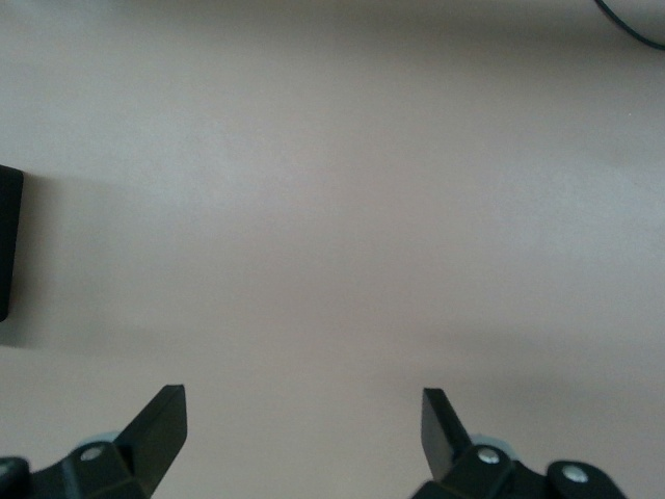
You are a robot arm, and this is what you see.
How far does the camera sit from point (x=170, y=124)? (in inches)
Looks like 21.9 inches.
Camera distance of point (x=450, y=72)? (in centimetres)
It's roughly 53.4 centimetres from the lens.
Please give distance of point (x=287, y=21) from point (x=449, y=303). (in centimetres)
Just about 44.2 centimetres.
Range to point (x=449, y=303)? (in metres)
Around 0.548 metres.
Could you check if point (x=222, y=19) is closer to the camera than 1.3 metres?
yes
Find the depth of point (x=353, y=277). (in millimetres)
Approximately 553 millimetres.
